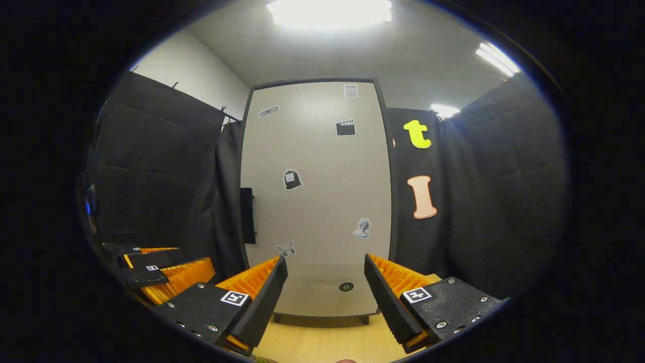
What's the camera's distance to the point at (193, 227)?
(A) 58.5 inches
(B) 27.1 inches
Answer:
(B)
The point at (392, 242) is it farther from camera than the point at (417, 109)?
(A) Yes
(B) No
Answer:
(B)
At what distance from the camera does the point at (378, 122) appear?
(A) 12.7 inches
(B) 5.9 inches
Answer:
(A)
Checking: how far is the point at (455, 139) from my camera right now?
(A) 56.1 inches
(B) 31.6 inches
Answer:
(B)
Between the point at (423, 269) and the point at (351, 92), which is nearer the lens?
(A) the point at (423, 269)
(B) the point at (351, 92)
Answer:
(B)
Estimate, in the real 3D scene, the distance from the point at (417, 109) to the point at (455, 139).
(A) 18.1 inches
(B) 27.1 inches
Answer:
(A)
